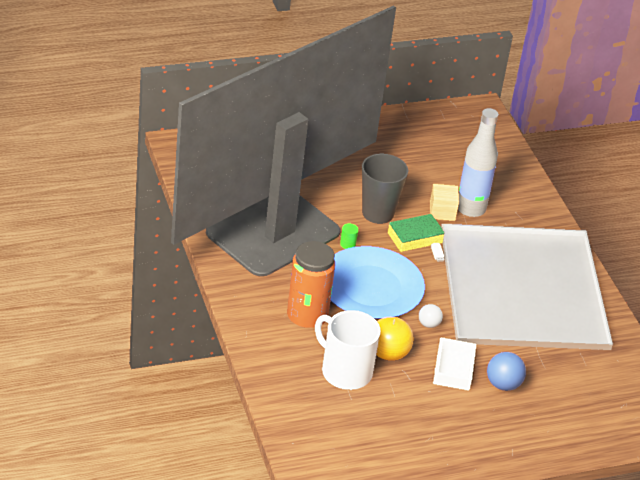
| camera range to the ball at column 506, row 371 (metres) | 3.05 |
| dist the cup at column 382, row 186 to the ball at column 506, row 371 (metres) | 0.47 |
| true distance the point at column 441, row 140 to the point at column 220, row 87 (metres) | 0.77 |
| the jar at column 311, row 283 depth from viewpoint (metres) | 3.09 |
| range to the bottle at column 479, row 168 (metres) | 3.37 |
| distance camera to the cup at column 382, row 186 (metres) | 3.33 |
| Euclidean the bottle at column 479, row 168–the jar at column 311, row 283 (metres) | 0.47 |
